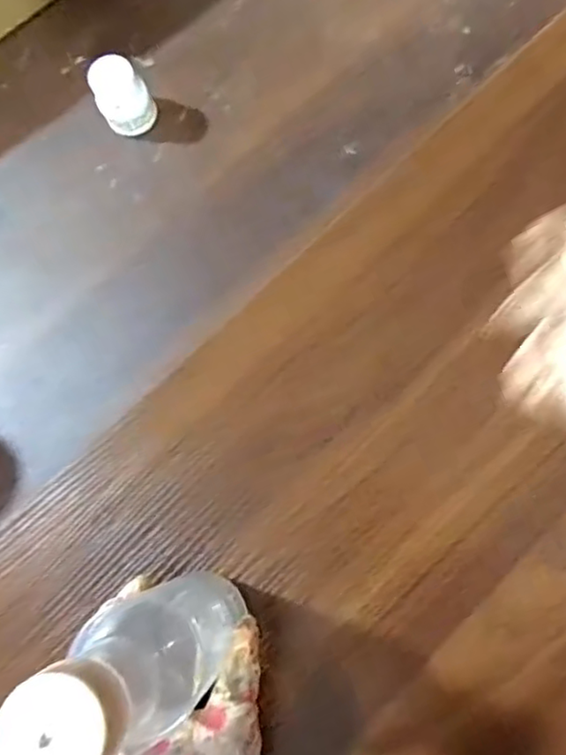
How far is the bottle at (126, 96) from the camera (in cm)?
48.6
